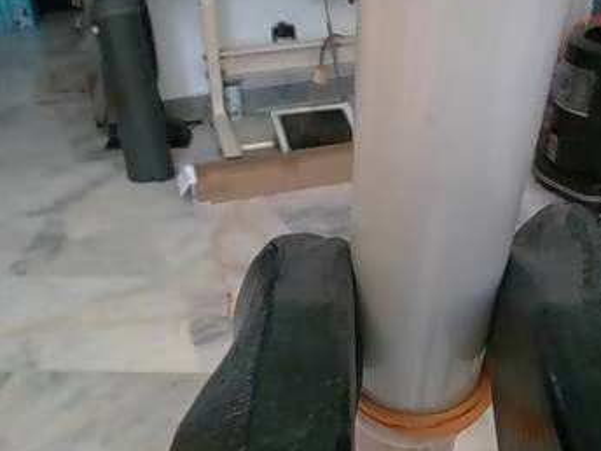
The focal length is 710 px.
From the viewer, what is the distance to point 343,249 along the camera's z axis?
0.311ft

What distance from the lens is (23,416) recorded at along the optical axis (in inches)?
45.92

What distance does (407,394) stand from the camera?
97 millimetres

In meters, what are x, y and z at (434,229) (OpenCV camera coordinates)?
(0.015, 0.001, 0.078)

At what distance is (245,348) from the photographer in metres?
0.076

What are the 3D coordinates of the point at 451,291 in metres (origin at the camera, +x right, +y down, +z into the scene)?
(0.018, 0.008, 0.084)

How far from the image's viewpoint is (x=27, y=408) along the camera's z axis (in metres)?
1.181

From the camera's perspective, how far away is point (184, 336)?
1306mm

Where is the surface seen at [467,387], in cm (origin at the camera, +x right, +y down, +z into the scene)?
(2.4, 2.3, 9.8)

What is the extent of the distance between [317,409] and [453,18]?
0.127ft

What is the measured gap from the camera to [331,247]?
94mm

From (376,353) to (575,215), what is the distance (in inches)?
1.45

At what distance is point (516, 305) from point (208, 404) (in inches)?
1.64

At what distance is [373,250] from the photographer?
85 millimetres

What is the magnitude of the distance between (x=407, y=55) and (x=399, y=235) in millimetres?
21

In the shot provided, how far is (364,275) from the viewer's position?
0.088 m
